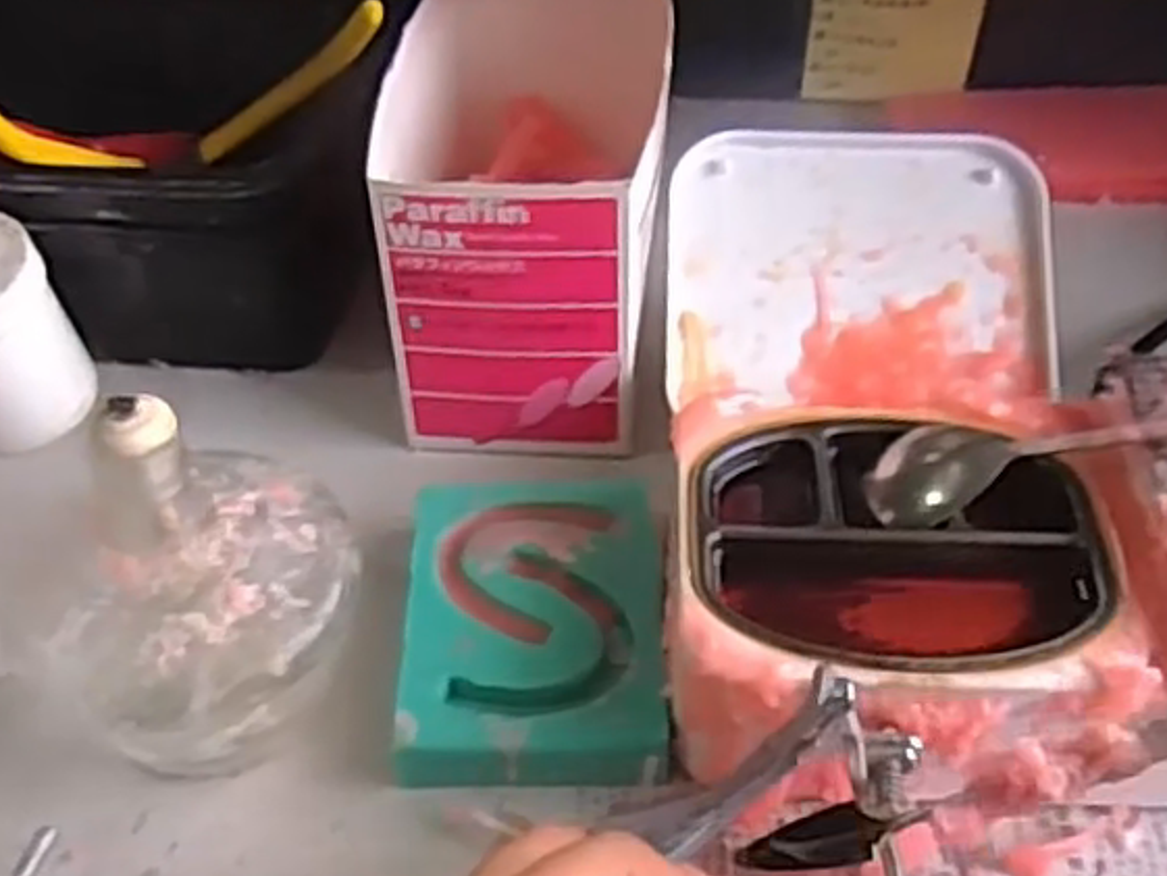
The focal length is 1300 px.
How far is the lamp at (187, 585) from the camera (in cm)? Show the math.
Edge pixels: (160, 397), (160, 775)
True size ≈ 10.1 cm
Apparent size = 775 - 397 = 378 px
Depth = focal length * true size / apparent size = 1300 * 10.1 / 378 = 34.7 cm
